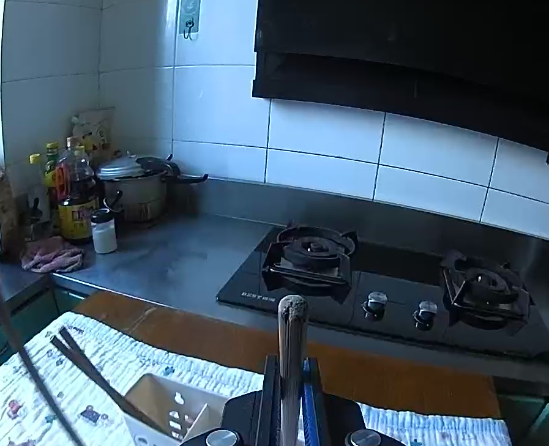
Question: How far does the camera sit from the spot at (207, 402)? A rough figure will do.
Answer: Around 32 cm.

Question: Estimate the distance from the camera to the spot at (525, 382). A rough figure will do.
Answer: Around 54 cm.

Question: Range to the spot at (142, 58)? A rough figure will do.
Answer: Around 113 cm.

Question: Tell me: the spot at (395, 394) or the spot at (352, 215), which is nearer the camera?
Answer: The spot at (395, 394).

